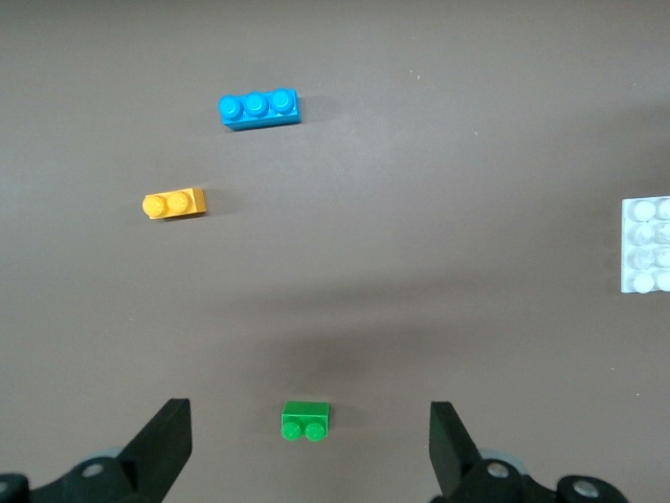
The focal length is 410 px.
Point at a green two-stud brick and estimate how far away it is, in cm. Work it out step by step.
Position in the image: (304, 418)
Opposite edges: (281, 420), (327, 422)
Apparent span = sqrt((327 - 281)^2 + (422 - 420)^2) = 46 px
Real span ≈ 6.2 cm
Distance = focal length * real span / apparent span = 410 * 6.2 / 46 = 55.3 cm
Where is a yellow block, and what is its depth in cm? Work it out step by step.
Position in the image: (184, 201)
Opposite edges: (142, 208), (203, 199)
Apparent span = sqrt((203 - 142)^2 + (208 - 199)^2) = 62 px
Real span ≈ 7.4 cm
Distance = focal length * real span / apparent span = 410 * 7.4 / 62 = 48.9 cm
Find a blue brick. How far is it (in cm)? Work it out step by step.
Position in the image: (252, 110)
Opposite edges: (221, 114), (298, 104)
Apparent span = sqrt((298 - 221)^2 + (114 - 104)^2) = 78 px
Real span ≈ 9.2 cm
Distance = focal length * real span / apparent span = 410 * 9.2 / 78 = 48.4 cm
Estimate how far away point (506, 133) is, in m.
0.524
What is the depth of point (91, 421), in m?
0.594
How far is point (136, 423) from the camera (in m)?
0.592
